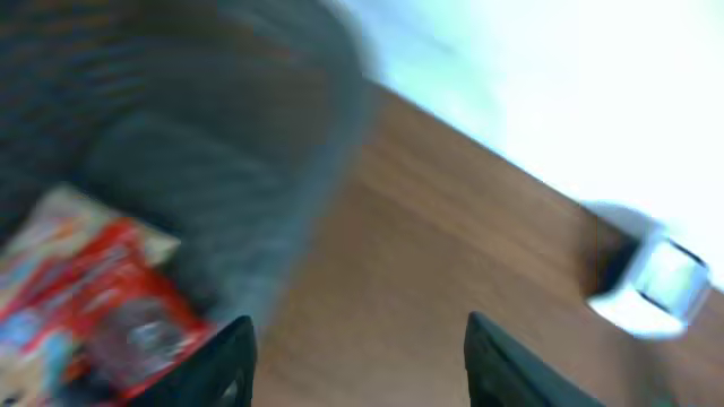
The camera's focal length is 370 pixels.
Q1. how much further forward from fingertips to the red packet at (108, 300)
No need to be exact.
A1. 20cm.

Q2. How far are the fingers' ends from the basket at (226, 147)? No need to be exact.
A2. 40cm.

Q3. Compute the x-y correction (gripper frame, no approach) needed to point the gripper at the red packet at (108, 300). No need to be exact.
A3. Left 24cm and down 16cm.

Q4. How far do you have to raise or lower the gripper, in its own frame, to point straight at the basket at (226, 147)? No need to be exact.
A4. Down 6cm.

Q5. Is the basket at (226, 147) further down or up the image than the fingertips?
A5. Up.

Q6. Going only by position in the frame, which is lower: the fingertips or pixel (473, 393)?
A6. Pixel (473, 393).

